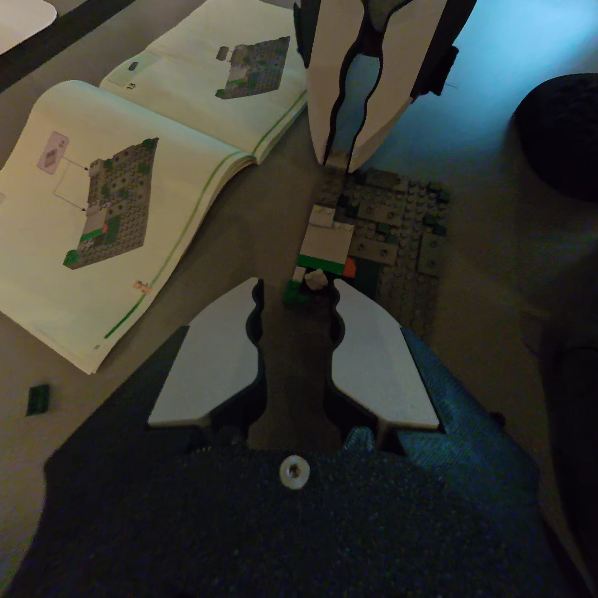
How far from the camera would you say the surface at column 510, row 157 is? 210 mm
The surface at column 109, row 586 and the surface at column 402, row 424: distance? 60 mm
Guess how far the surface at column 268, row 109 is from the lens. 225 mm
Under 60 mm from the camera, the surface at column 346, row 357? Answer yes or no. No
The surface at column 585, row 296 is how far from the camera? 170 mm
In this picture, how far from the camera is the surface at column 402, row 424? 62 mm
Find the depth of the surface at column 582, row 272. 176 mm
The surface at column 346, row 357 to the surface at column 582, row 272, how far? 211 mm
